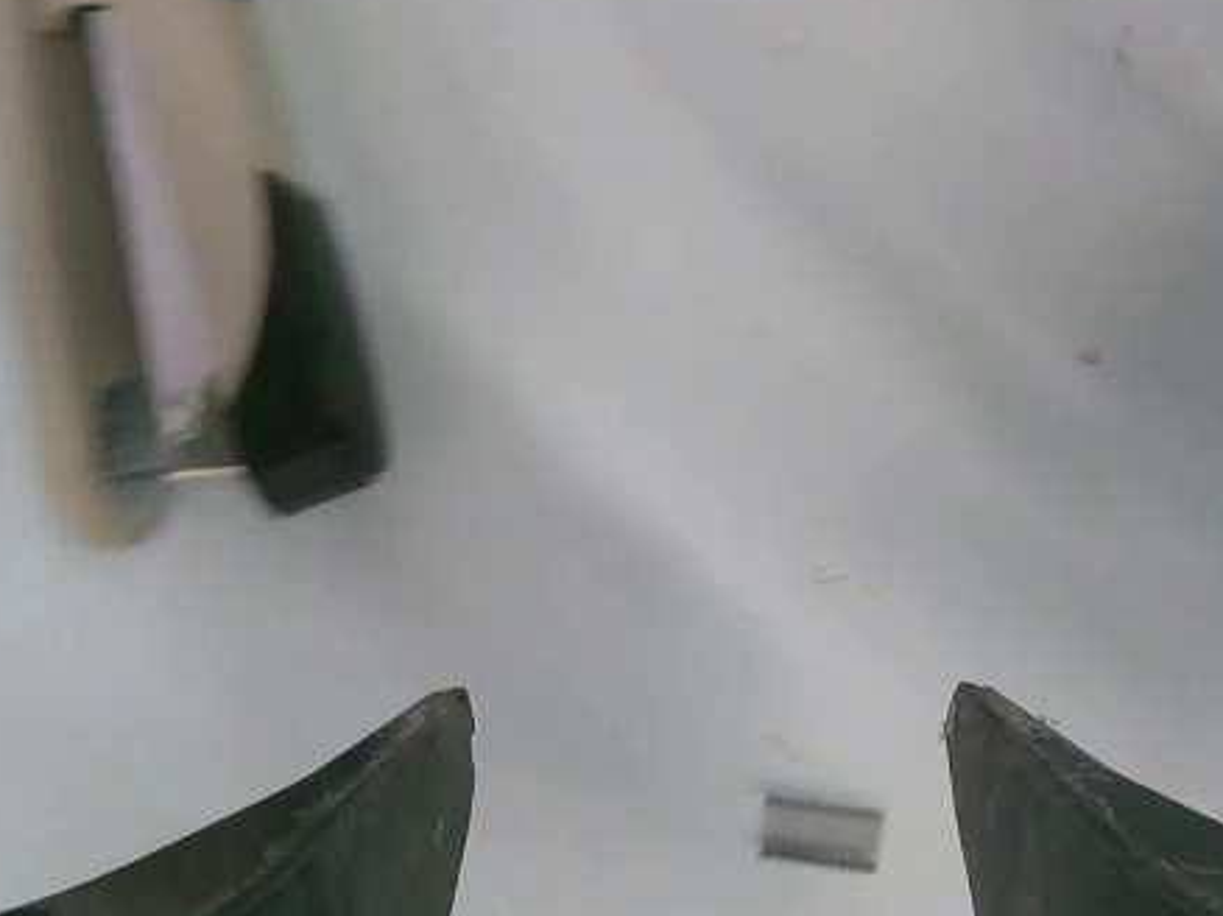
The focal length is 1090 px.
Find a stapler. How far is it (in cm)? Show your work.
Position in the image: (196, 347)
Edge pixels: (7, 235), (301, 181)
Span in pixels = √((301 − 7)² + (235 − 181)²) = 299 px
Actual span ≈ 5.5 cm
Distance = focal length × actual span ÷ span in pixels = 1090 × 5.5 ÷ 299 = 20.1 cm
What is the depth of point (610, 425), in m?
0.229
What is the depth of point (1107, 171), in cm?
20.8
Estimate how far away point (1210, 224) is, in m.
0.208
